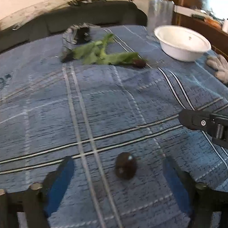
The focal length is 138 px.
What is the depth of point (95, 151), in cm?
14.4
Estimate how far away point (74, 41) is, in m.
0.334
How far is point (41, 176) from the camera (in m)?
0.122
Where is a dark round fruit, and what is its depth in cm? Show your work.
Pixel: (125, 168)
Endpoints: (114, 164), (137, 167)
Size in pixels = √((137 - 114)² + (167 - 164)²) = 23 px
Actual size ≈ 2.0 cm
Depth = focal length × actual size / size in pixels = 138 × 2.0 / 23 = 12.0 cm
